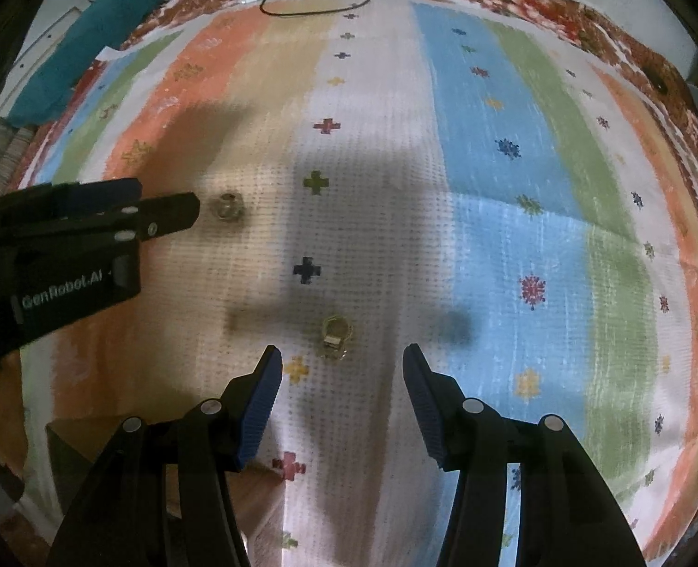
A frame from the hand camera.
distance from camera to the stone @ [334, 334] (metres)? The camera is 0.151 metres from the stone @ [334, 334].
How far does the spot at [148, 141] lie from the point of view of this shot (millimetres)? It's about 200 millimetres away.
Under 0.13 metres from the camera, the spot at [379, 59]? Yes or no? No.
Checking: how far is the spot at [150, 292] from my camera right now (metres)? Close to 0.162 metres.
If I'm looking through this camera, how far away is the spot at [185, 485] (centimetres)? Somewhere near 4.5 centimetres.
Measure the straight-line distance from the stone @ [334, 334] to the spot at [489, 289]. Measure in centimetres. approx 9.3 centimetres
